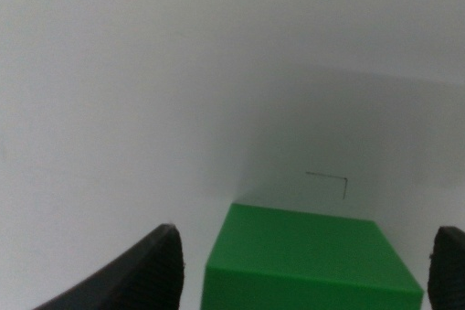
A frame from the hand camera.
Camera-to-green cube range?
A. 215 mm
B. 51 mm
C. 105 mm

C

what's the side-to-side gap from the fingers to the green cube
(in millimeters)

Left 3 mm.

